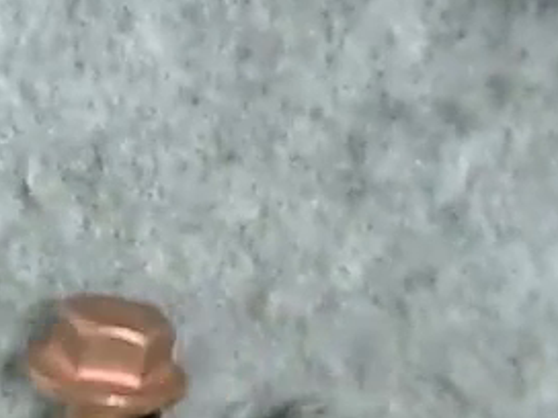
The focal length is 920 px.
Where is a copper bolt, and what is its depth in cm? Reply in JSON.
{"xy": [107, 357], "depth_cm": 10.6}
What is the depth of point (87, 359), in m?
0.107
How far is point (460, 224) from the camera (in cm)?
10.1
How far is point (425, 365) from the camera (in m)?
0.105
